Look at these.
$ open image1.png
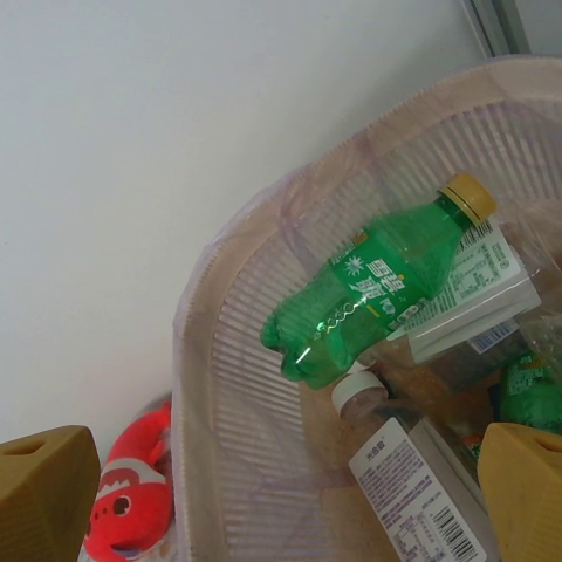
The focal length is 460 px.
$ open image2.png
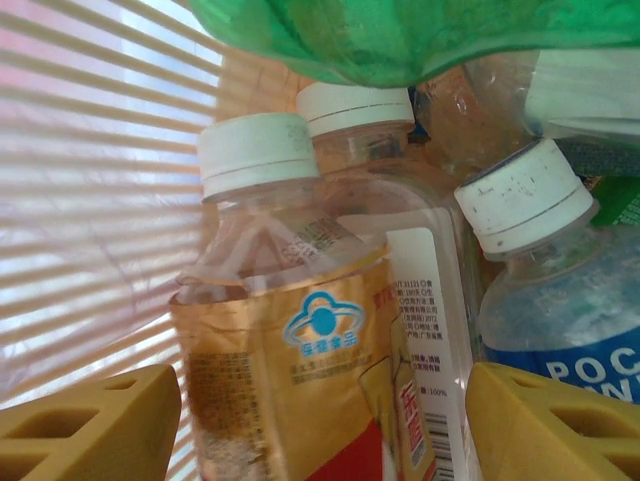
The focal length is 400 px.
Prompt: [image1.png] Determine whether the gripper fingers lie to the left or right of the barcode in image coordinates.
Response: left

